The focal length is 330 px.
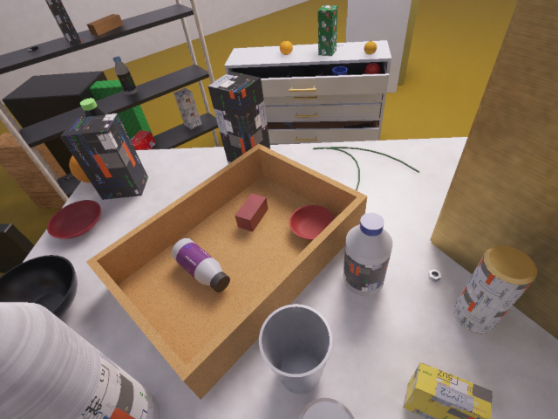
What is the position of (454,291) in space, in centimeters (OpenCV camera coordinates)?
(26.6, 12.3, 50.1)

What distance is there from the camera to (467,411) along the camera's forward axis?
33.0 cm

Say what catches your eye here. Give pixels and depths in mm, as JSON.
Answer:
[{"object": "can", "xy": [493, 288], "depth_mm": 380}, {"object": "bowl", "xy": [74, 219], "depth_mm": 686}]

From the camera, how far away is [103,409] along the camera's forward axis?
312 mm

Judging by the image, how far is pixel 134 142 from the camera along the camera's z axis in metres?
1.575

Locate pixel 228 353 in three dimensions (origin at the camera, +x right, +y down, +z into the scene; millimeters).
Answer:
(-65, 188, 431)

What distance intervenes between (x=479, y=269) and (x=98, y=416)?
434 millimetres

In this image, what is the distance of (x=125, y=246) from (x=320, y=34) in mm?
1425

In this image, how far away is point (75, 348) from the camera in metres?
0.282

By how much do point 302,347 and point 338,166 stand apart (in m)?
0.409

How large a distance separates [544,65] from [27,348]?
50.0 cm

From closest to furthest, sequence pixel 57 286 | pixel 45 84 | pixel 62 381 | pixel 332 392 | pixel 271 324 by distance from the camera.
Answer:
pixel 62 381 → pixel 271 324 → pixel 332 392 → pixel 57 286 → pixel 45 84

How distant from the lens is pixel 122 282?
566 millimetres

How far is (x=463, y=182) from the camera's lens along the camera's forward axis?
453mm

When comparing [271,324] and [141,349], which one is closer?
[271,324]

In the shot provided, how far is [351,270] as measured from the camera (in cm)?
47.8

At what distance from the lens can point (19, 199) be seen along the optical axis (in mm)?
1931

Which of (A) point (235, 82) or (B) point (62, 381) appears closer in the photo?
(B) point (62, 381)
